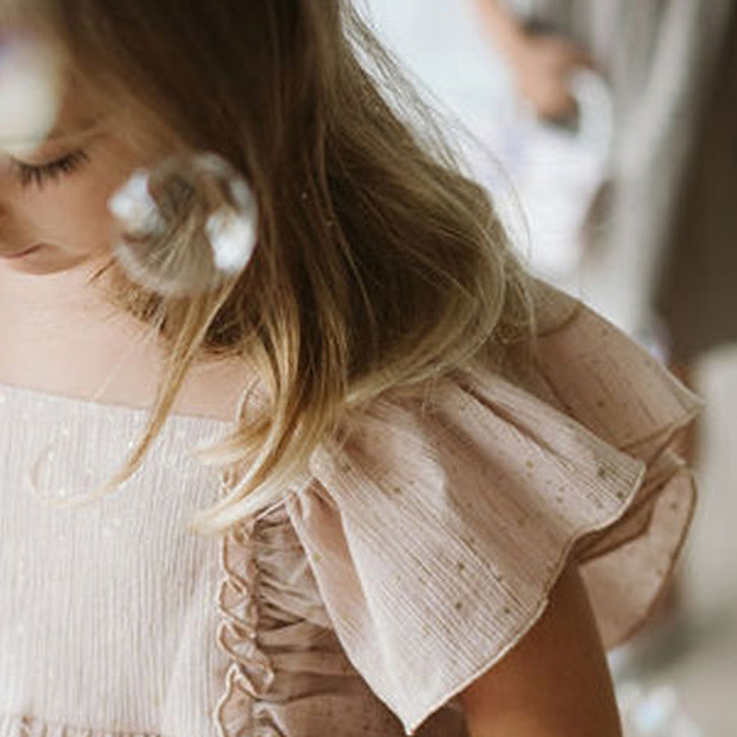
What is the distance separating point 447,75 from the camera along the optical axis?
3.42 meters

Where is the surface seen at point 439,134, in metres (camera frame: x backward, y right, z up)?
(-0.76, 0.03, 0.09)

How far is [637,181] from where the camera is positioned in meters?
1.89

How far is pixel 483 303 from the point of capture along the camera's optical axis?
2.33ft

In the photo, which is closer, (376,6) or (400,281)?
(400,281)

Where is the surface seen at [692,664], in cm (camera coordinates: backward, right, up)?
(-196, 32, -29)

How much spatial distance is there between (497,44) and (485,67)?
149 centimetres

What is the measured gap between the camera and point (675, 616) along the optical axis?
201cm

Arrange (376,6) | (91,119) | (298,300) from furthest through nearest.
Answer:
(376,6) > (298,300) > (91,119)

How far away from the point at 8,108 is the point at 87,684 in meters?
0.27

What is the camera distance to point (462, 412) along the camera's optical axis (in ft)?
2.31

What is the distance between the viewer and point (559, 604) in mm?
716

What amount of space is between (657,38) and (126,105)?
53.9 inches

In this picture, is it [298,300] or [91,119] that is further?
[298,300]

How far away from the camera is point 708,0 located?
72.5 inches

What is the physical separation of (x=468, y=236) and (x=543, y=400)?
68mm

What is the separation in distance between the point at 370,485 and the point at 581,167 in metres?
1.21

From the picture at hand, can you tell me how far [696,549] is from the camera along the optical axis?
2166mm

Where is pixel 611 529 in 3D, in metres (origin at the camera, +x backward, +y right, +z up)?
(-0.78, 0.10, -0.06)

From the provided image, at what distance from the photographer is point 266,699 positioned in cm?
74

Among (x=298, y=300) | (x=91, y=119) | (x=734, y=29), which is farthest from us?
(x=734, y=29)

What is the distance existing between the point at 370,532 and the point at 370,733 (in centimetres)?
12

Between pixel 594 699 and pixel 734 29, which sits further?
pixel 734 29
